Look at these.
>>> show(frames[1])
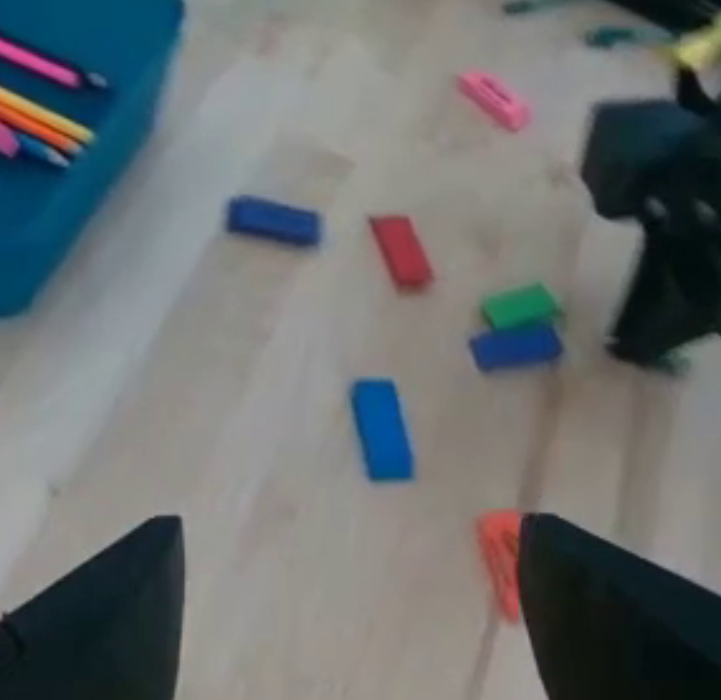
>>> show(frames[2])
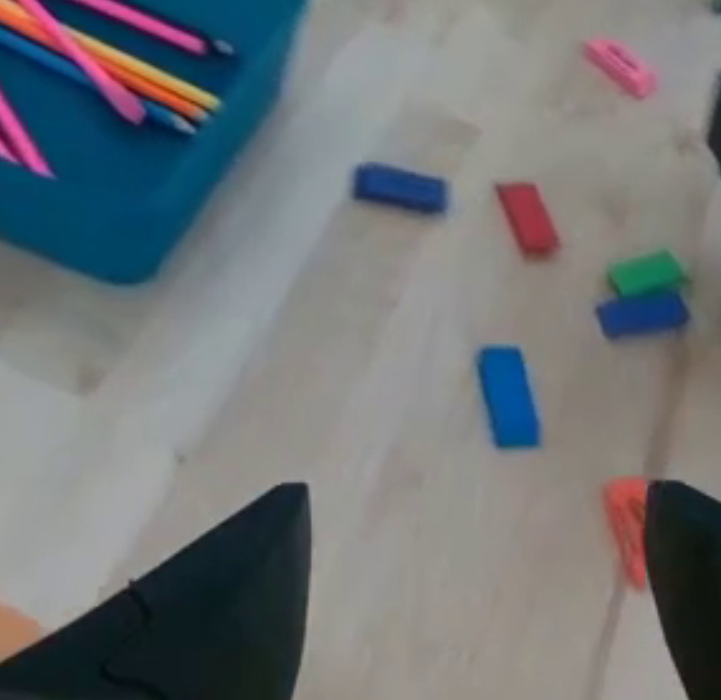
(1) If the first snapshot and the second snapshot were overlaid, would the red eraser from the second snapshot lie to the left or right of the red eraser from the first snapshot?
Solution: right
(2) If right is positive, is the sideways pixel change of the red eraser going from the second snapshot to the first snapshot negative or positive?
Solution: negative
